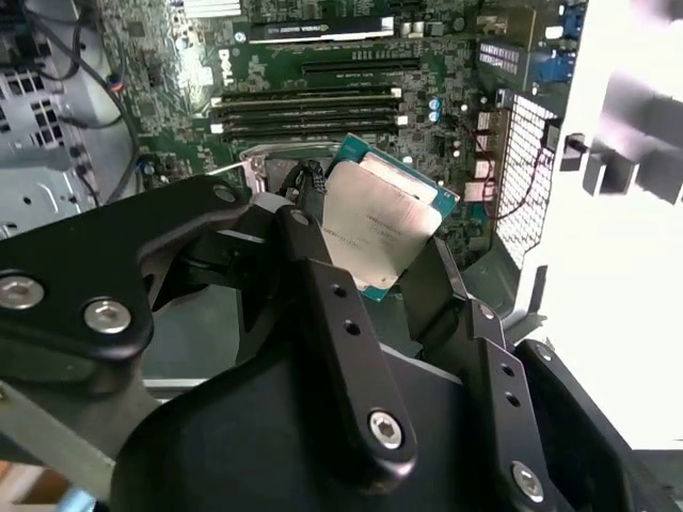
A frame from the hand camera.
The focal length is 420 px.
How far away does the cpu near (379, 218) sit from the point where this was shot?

15.0 cm

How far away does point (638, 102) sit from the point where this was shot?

34.8 cm

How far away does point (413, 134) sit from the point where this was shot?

35.2 cm

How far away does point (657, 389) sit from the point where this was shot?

51.9 cm

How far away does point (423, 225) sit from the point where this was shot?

15.1 cm

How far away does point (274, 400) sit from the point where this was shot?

7.0 cm

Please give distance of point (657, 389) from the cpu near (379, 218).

56.1 cm

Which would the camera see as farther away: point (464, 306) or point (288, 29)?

point (288, 29)

